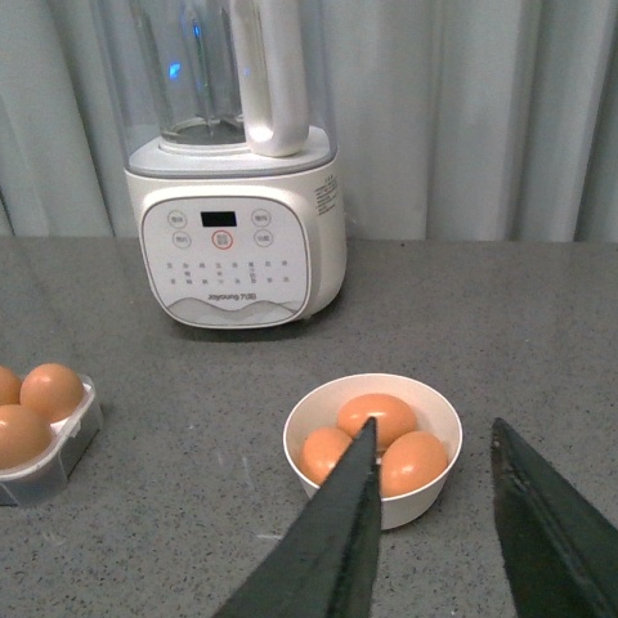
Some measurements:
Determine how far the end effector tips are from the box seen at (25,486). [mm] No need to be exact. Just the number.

354

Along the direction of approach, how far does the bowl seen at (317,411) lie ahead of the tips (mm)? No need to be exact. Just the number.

212

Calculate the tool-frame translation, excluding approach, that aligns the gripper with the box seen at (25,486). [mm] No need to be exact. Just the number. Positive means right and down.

[-246, 198]

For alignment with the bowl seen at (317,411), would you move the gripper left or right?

left

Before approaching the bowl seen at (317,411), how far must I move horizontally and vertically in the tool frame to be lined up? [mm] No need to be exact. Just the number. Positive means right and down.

[-56, 177]

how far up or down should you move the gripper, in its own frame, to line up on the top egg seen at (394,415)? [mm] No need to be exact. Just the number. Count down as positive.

176

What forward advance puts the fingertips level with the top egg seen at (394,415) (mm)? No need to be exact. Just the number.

207

